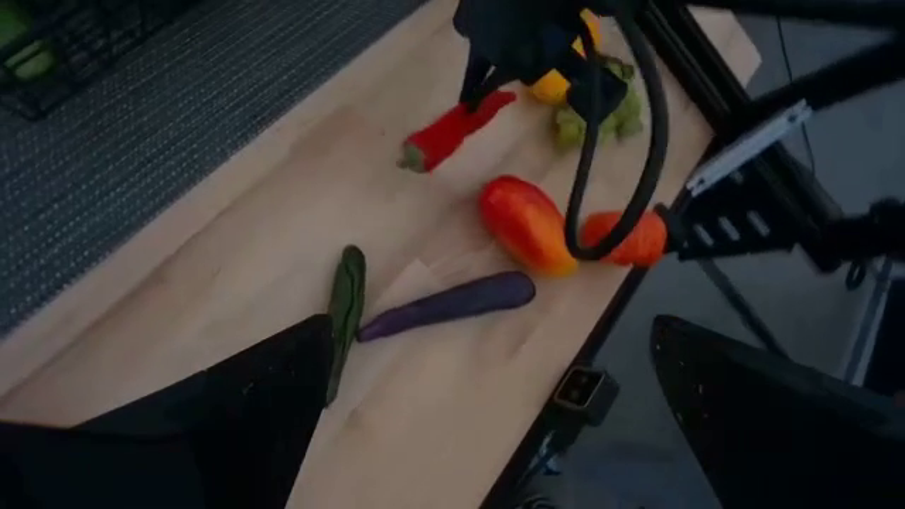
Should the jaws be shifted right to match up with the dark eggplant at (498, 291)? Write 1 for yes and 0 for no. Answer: 1
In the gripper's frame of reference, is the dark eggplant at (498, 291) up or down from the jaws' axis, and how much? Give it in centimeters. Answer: 11.4 cm down
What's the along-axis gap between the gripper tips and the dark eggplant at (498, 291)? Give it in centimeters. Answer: 28.3 cm
